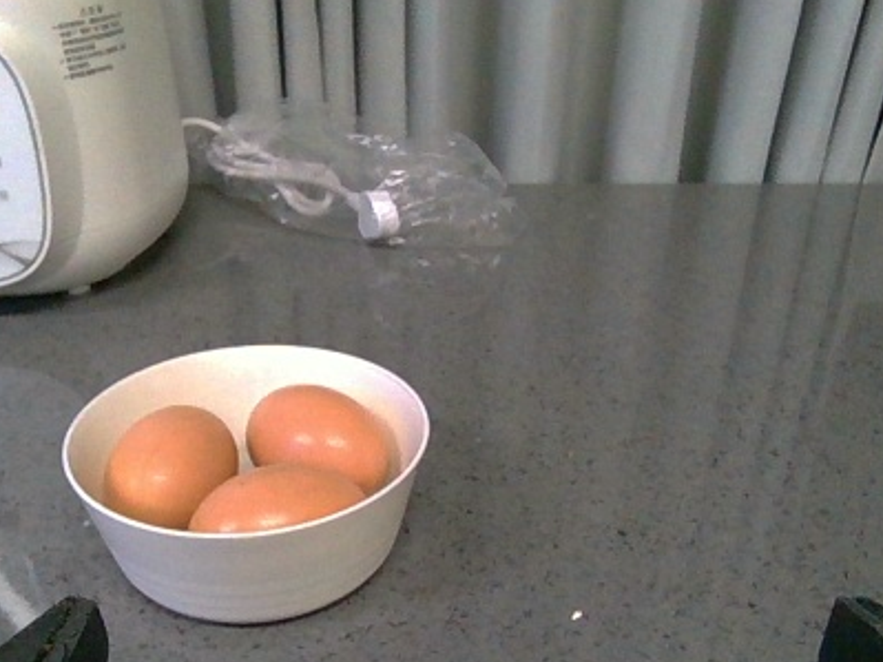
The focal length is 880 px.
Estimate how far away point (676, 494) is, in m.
0.328
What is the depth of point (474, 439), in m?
0.364
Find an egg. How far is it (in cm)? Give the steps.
Pixel: (302, 423)
Endpoints: (251, 415), (395, 452)
Span in the image = sqrt((395 - 251)^2 + (452 - 415)^2) = 149 px
Actual span: about 5.2 cm
Distance from the camera = focal length * actual span / span in the image = 880 * 5.2 / 149 = 30.7 cm
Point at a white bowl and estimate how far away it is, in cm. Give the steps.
Pixel: (237, 578)
Endpoints: (71, 484), (410, 484)
Span in the image = 410 - 71 = 339 px
Actual span: about 10.2 cm
Distance from the camera = focal length * actual span / span in the image = 880 * 10.2 / 339 = 26.5 cm
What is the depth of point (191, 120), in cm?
66.0
